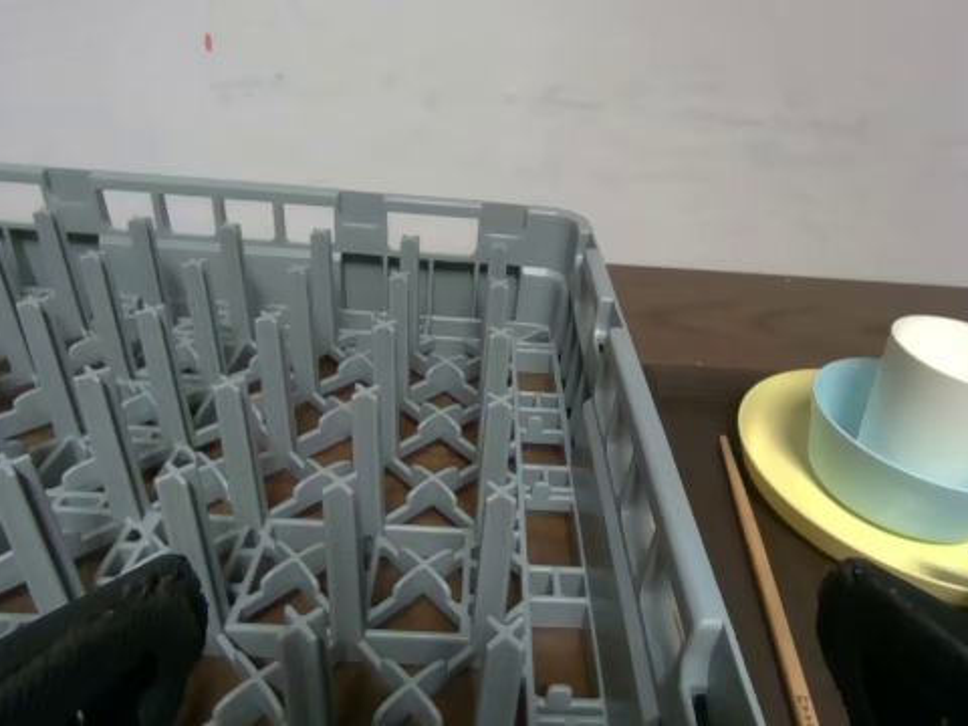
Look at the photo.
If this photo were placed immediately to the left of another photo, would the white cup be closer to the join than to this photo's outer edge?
yes
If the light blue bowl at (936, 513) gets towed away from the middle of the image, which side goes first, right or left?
right
